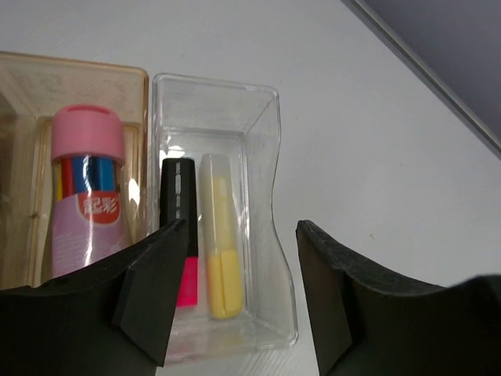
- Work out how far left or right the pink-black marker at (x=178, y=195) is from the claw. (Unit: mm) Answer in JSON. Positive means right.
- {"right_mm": -45}
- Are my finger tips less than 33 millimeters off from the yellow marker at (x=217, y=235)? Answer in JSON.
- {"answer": false}
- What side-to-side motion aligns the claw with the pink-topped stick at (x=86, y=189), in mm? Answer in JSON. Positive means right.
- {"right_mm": -88}
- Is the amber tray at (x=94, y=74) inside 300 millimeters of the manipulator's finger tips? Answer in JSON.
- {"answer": true}
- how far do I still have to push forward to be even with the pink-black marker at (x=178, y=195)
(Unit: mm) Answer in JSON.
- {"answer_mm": 51}
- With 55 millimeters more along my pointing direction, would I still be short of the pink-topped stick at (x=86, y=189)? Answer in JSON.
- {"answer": false}
